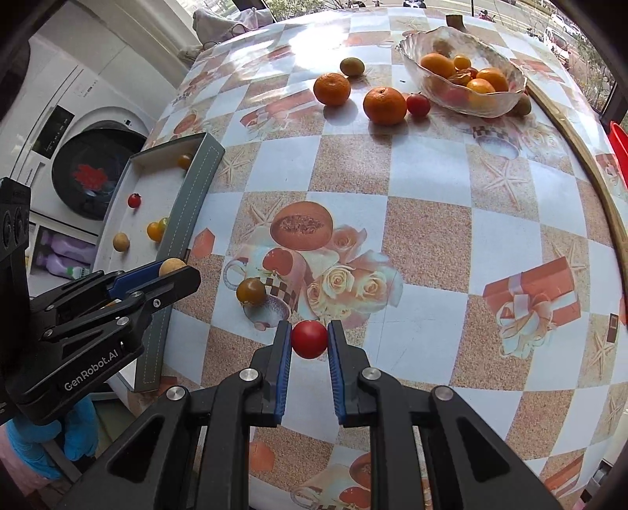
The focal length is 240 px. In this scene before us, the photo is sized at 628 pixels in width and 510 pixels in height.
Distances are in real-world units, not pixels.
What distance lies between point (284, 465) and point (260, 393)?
14.5 cm

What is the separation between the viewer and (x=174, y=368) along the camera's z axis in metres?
0.208

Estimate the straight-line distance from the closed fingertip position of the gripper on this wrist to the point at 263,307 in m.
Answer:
0.068

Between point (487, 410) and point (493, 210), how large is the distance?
146 mm

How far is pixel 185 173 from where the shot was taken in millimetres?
260

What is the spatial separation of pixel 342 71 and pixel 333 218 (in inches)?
7.35

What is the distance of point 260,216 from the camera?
205 mm

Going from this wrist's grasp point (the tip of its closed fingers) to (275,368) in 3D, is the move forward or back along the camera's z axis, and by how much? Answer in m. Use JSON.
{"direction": "back", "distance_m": 0.049}

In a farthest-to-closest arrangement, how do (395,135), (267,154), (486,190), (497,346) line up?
(267,154), (395,135), (486,190), (497,346)

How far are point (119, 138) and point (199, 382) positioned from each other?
0.686 m

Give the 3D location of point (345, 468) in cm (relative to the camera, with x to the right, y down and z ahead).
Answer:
(2.8, 15.1, 13.4)

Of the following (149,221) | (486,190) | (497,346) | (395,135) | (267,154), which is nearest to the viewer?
(497,346)

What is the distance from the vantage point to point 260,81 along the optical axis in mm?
263

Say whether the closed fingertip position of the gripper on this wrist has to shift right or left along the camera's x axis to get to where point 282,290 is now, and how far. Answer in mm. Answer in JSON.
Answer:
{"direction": "left", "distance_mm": 21}

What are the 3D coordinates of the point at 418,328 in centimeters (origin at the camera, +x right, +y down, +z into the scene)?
(7.3, 4.0, 14.4)

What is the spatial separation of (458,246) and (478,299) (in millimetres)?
40

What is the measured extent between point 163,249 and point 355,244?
0.572ft

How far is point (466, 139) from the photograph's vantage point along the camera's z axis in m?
0.154

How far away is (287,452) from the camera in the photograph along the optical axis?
0.152 metres

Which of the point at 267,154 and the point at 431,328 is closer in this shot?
the point at 431,328

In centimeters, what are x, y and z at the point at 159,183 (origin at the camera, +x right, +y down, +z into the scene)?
(-21.0, -12.0, 28.0)

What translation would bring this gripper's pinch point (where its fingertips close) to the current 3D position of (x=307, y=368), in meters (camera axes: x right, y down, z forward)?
(-0.002, 0.036, 0.035)

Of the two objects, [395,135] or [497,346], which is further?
[395,135]

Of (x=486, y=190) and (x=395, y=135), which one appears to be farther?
(x=395, y=135)

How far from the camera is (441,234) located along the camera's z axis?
5.93 inches

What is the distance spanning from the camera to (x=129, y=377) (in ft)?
0.689

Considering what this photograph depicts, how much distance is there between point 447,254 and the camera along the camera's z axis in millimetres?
147
